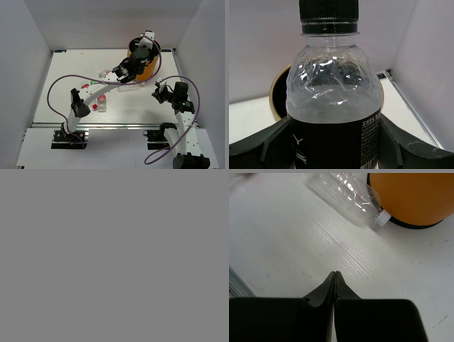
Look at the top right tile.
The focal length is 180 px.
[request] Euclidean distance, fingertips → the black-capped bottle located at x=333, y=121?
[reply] ~5 cm
